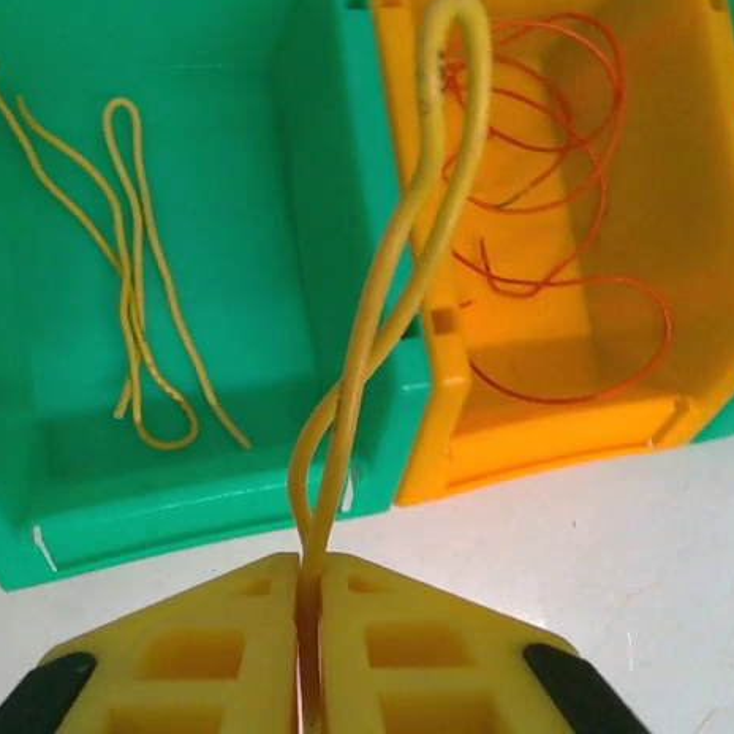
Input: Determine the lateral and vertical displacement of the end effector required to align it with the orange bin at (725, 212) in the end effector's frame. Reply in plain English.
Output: To line the gripper up with the orange bin at (725, 212) in its own frame, it should move 0.133 metres to the right and 0.028 metres up.
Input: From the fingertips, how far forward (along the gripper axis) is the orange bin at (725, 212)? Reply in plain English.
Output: To be level with the orange bin at (725, 212), the gripper must still advance 0.128 metres.
